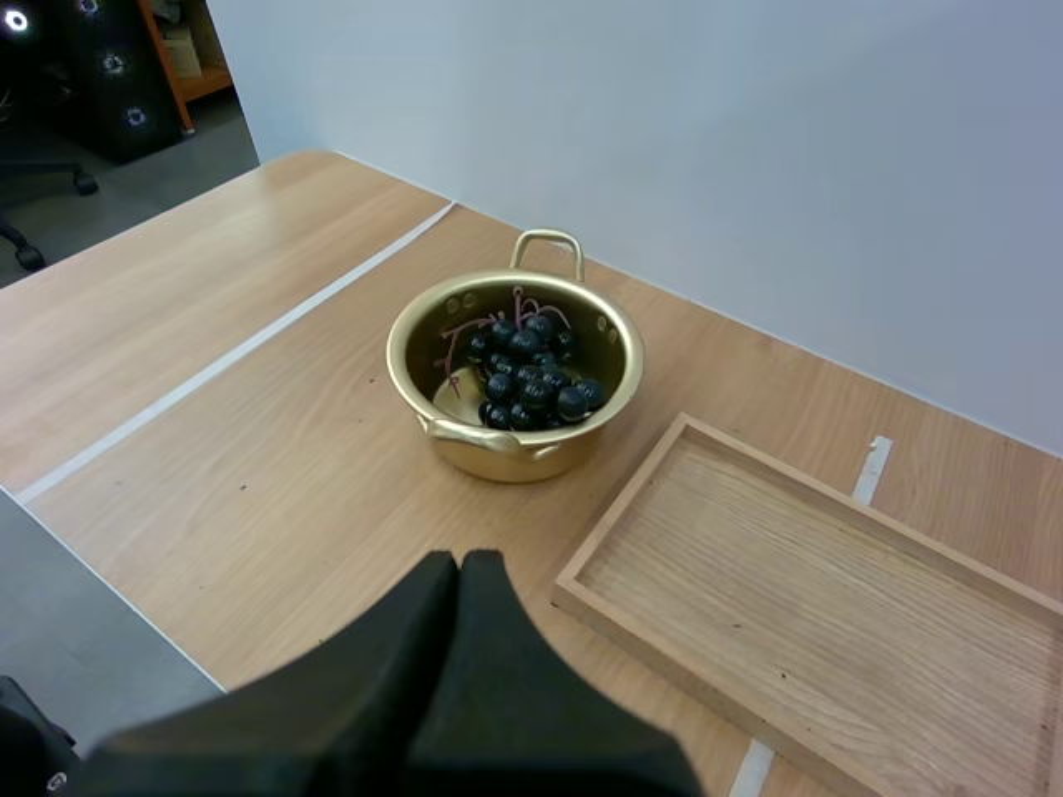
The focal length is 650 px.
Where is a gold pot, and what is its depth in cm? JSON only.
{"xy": [449, 419], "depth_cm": 36.4}
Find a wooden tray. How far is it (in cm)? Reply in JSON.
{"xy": [891, 664], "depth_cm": 34.9}
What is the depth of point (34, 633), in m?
1.105
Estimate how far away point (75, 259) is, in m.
0.578
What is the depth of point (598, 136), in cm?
52.5
